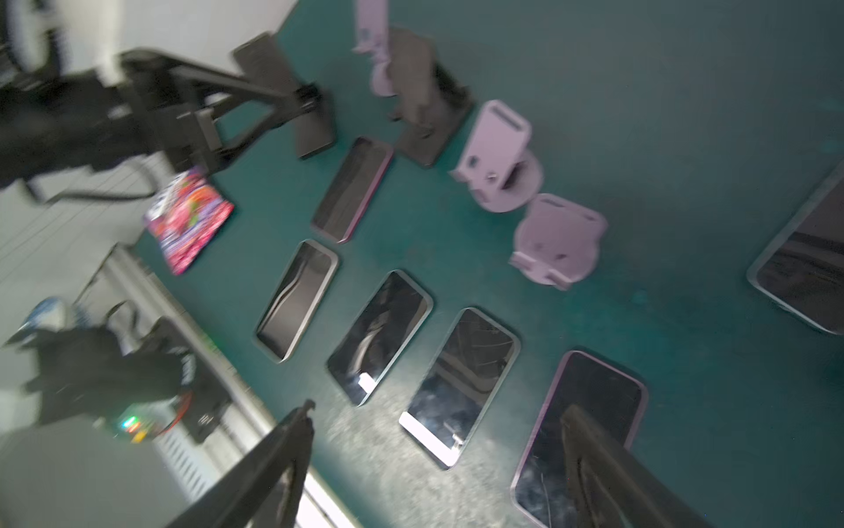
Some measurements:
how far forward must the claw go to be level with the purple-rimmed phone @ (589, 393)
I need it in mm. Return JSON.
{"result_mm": 131}
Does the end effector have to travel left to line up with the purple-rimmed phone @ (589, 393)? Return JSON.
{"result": false}
